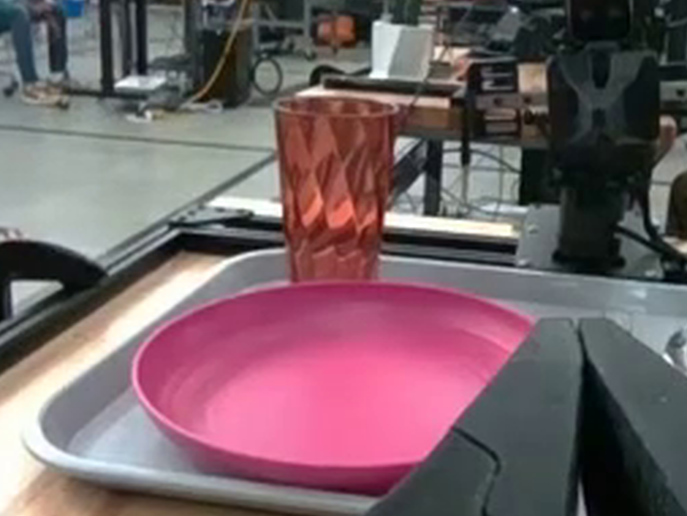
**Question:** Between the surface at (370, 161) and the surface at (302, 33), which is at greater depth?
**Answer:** The surface at (302, 33).

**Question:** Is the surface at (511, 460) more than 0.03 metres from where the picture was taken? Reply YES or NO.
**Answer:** YES.

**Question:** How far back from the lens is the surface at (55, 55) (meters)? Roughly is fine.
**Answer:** 6.11 metres.

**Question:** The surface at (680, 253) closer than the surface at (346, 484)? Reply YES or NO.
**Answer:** NO.

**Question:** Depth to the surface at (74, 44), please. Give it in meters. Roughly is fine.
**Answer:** 6.26 metres.

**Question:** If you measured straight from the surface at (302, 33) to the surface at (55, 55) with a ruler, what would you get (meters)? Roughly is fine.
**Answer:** 1.62 metres.

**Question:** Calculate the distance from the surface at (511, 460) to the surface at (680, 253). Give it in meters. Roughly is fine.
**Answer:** 0.74 metres.

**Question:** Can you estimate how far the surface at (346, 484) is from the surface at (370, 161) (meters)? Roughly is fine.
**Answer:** 0.28 metres.

